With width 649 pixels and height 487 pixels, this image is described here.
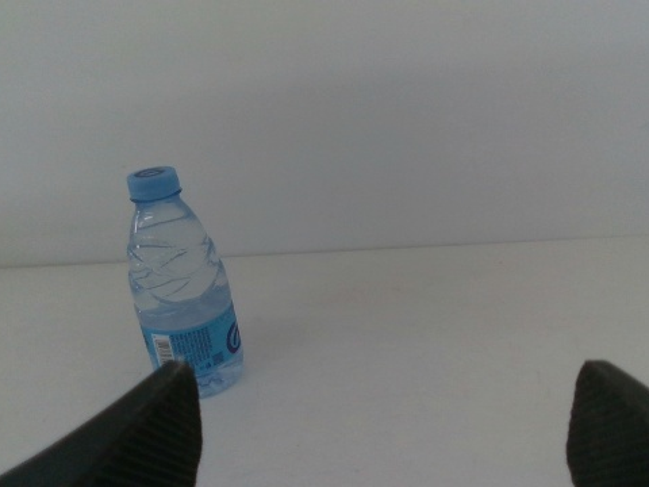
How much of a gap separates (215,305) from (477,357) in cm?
19.5

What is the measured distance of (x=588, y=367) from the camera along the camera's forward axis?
0.109 m

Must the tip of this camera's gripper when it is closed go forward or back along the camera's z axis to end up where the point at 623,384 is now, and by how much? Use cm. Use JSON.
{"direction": "back", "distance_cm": 1.8}

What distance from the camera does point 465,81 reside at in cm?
56.5

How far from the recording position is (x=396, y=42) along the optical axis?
0.559m

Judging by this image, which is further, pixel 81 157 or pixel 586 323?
pixel 81 157

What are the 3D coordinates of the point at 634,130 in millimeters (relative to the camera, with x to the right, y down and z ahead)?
(289, -105, 561)

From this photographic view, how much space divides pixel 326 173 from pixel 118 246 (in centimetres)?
25.3

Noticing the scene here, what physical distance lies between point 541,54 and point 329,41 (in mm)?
193

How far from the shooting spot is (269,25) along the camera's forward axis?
0.570 m

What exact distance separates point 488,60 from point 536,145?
0.310ft

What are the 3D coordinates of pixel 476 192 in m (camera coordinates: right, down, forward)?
(0.153, -0.051, 0.610)

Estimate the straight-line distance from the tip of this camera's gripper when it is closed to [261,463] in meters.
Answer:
0.281

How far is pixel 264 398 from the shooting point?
0.432 m

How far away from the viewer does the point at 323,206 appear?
0.641 m

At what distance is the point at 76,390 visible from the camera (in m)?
0.466

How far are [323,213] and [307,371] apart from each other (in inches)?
8.95

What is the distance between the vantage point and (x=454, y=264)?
0.593 m

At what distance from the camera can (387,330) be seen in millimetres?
495

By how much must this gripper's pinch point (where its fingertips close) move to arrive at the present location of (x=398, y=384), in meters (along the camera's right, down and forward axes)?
(0.040, 0.068, 0.312)

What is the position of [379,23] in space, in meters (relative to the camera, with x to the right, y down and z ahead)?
(0.050, -0.199, 0.555)

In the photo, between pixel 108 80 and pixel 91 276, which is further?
pixel 91 276

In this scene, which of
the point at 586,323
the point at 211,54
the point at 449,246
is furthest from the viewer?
the point at 449,246

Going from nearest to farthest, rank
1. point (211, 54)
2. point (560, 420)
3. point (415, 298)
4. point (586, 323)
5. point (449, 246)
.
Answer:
point (560, 420) < point (586, 323) < point (415, 298) < point (211, 54) < point (449, 246)

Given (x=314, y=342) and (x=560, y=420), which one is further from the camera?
(x=314, y=342)

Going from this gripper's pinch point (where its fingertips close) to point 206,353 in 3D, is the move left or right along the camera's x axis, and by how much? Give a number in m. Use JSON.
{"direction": "left", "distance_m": 0.095}

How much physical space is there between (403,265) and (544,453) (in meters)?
0.271
